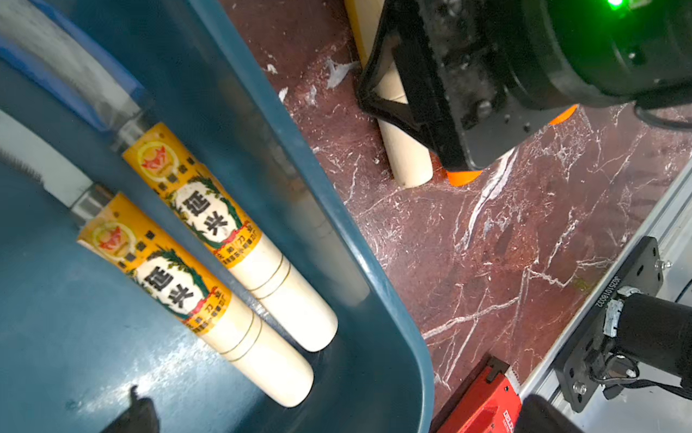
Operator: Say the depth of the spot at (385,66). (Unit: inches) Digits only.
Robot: 7.0
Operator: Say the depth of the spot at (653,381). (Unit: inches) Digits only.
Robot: 14.3
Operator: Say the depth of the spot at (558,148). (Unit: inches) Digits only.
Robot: 12.7
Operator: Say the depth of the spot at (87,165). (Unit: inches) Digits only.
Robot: 5.6
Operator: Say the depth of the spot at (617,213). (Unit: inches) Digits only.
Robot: 15.5
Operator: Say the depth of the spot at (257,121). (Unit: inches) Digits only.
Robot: 4.7
